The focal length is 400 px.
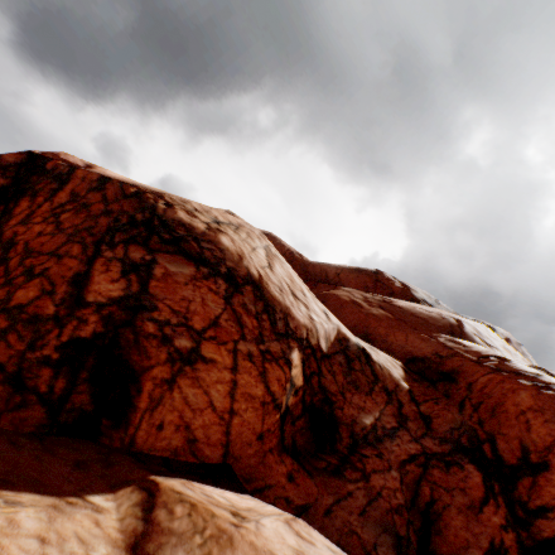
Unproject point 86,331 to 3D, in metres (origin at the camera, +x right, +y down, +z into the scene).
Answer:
(-3.64, 1.04, 7.62)

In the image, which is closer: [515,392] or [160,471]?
[160,471]

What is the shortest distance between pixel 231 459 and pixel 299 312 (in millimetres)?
3867

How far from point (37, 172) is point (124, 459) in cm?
729

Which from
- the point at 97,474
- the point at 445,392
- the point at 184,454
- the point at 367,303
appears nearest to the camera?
the point at 97,474

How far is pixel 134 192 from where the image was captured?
30.8 ft

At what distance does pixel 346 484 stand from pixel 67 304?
734cm

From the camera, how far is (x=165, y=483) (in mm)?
6561

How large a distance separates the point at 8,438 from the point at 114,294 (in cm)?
297

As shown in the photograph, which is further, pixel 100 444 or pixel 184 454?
pixel 184 454

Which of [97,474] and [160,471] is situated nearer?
[97,474]

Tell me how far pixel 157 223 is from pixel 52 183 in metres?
2.90

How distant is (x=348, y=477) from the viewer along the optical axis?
9.57m

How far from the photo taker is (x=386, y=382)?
11944 millimetres

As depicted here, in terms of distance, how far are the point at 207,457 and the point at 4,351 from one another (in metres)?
4.30

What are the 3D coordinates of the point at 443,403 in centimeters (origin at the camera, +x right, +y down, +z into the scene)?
(521, 398, 1260)

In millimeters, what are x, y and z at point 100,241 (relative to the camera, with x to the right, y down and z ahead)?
(-3725, -733, 8485)

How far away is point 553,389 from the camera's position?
11947mm

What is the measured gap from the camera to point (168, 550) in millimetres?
5268

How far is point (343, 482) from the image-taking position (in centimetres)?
945

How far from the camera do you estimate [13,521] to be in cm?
486

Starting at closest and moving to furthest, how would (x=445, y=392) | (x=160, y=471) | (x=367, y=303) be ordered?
(x=160, y=471) → (x=445, y=392) → (x=367, y=303)

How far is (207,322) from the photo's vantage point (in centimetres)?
869
